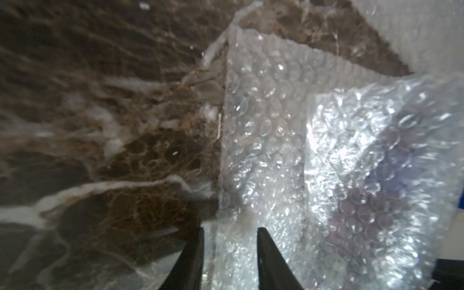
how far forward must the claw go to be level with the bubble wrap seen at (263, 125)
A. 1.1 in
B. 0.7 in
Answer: A
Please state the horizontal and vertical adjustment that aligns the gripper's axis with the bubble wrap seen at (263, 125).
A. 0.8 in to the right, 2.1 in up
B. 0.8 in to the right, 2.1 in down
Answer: A
